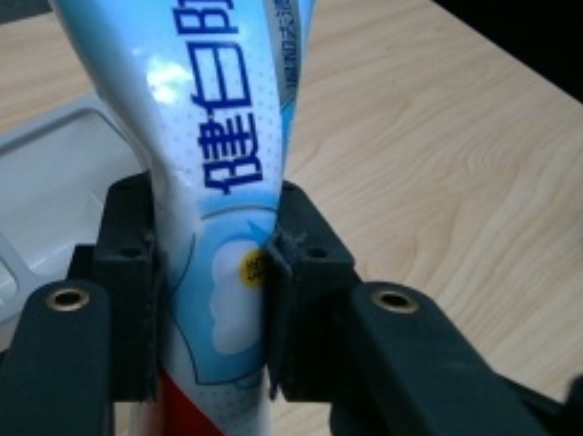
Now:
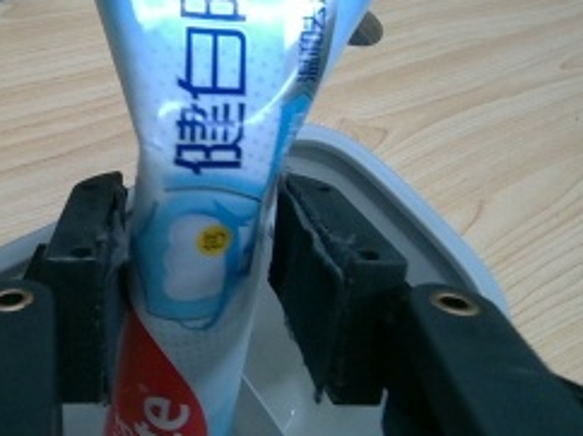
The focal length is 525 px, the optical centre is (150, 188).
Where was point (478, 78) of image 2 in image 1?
[323, 61]
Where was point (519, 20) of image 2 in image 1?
[358, 17]
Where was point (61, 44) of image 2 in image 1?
[16, 61]
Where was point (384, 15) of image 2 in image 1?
hidden
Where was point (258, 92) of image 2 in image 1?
moved
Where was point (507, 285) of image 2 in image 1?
[333, 194]
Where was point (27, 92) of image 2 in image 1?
out of view
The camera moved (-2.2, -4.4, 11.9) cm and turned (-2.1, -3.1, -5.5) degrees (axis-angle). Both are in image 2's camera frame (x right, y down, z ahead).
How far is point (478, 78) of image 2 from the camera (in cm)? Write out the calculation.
Same point in image 1: (323, 61)
Lens distortion: small
Without the rotation = (323, 61) rotated by (2.1, 3.1, 5.5) degrees = (370, 57)
Disparity in x = 370 − 478 = -108 px
Pixels from centre = 370 − 150 = 220 px
Depth = (focal length × move right − pixels from centre × move ahead) / disparity = (525 × (-2.2) − 220 × 11.9) / (-108) = (-1155 − 2618) / (-108) = -3773 / (-108) = 34.9 cm
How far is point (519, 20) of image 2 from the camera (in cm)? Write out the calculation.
Same point in image 1: (358, 17)
Lens distortion: small
Without the rotation = (358, 17) rotated by (2.1, 3.1, 5.5) degrees = (412, 14)
Disparity in x = 412 − 519 = -107 px
Pixels from centre = 412 − 150 = 262 px
Depth = (focal length × move right − pixels from centre × move ahead) / disparity = (525 × (-2.2) − 262 × 11.9) / (-107) = (-1155 − 3117.8) / (-107) = -4272.8 / (-107) = 39.9 cm
